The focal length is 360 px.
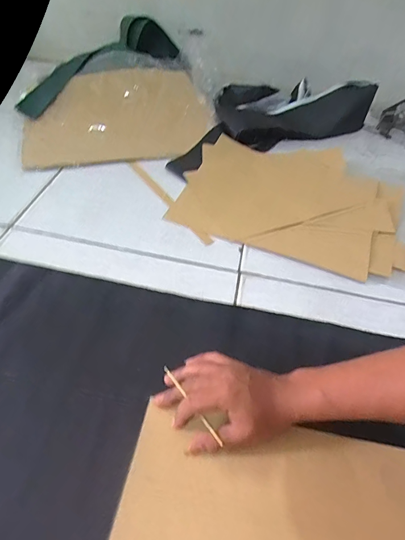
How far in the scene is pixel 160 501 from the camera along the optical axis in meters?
0.368

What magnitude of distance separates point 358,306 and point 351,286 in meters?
0.039

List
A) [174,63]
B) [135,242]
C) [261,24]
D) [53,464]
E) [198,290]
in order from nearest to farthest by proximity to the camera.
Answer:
[53,464], [198,290], [135,242], [174,63], [261,24]

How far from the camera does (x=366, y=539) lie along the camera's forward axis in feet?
1.155

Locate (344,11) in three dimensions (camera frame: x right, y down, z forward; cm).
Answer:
(32.2, -58.5, 81.1)

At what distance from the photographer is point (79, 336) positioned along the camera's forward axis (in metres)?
0.497

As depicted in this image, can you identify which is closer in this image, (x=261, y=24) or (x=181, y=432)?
(x=181, y=432)

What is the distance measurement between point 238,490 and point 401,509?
168mm

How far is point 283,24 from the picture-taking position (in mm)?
1002

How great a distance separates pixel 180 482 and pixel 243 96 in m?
0.868

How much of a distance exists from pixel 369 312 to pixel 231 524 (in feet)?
1.166

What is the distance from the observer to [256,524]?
35.9 centimetres

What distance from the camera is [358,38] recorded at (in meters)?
0.872

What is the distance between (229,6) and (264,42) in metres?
0.145

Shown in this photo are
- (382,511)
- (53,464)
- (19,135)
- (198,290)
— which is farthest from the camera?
(19,135)

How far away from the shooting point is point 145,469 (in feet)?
1.253

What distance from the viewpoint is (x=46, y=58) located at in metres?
1.095

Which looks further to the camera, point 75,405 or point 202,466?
point 75,405

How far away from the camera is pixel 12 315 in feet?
1.601

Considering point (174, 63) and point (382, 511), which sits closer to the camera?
point (382, 511)

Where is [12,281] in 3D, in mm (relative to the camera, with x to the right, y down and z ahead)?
(-276, 17, 521)

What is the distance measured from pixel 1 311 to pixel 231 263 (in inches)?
13.67

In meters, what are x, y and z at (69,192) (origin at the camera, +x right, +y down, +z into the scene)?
(-0.254, -0.148, 0.686)
